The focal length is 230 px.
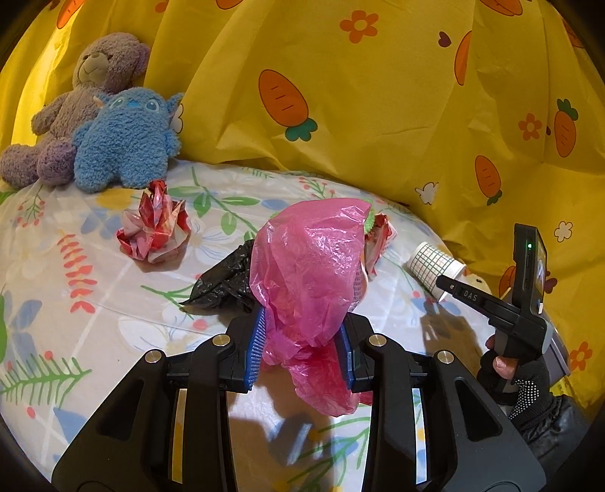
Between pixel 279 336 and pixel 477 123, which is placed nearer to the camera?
pixel 279 336

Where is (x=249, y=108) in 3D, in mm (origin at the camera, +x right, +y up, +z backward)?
(-92, 244, -365)

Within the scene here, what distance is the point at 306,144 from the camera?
0.444 m

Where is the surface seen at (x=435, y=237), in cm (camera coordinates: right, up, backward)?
(30.1, 0.9, -44.7)

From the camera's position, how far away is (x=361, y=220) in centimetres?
9.6

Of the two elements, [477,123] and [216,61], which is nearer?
[216,61]

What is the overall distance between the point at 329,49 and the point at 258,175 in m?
0.287

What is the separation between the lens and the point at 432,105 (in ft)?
0.989

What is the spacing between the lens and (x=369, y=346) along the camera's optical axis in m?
0.072

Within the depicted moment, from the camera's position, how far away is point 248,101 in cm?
35.5

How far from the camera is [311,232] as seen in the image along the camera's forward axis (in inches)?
3.44

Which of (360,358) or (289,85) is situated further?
(289,85)

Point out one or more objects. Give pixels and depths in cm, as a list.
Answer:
- pink plastic bag (306, 273): 8.6 cm
- crumpled red wrapper (155, 227): 16.9 cm
- table (114, 303): 14.8 cm

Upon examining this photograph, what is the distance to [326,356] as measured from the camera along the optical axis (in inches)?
3.87

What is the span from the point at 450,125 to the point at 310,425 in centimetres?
49.1

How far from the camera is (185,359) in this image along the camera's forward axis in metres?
0.070

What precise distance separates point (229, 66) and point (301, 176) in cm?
25.5

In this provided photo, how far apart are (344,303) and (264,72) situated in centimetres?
41.9
